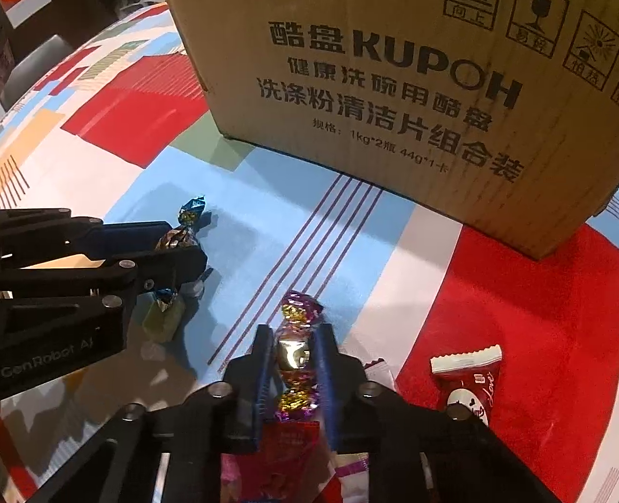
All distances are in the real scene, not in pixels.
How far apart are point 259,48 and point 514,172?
12.8 cm

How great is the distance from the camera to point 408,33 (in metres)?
0.079

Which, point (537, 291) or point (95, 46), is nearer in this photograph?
point (537, 291)

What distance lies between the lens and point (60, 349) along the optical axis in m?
0.057

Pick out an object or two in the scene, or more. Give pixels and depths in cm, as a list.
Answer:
- pink packet [260,484]: 8.6 cm
- pale green candy [164,319]: 13.4 cm
- red Love wafer packet [472,386]: 10.1 cm

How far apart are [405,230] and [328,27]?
0.109 meters

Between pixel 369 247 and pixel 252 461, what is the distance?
116 millimetres

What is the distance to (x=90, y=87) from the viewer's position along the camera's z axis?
1.053ft

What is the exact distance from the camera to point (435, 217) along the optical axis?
15.8cm

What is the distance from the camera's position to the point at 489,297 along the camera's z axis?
5.30 inches

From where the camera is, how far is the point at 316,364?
4.08 inches

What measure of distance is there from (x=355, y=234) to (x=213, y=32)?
131mm

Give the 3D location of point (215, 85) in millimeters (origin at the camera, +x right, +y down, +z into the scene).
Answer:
(-55, -100, 152)

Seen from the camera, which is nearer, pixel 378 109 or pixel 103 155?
pixel 378 109

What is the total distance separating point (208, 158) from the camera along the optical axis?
0.641 feet

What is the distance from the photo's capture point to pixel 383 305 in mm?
139

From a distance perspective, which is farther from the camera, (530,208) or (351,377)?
(530,208)

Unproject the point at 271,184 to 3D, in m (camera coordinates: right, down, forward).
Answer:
(-0.023, -0.041, 0.178)
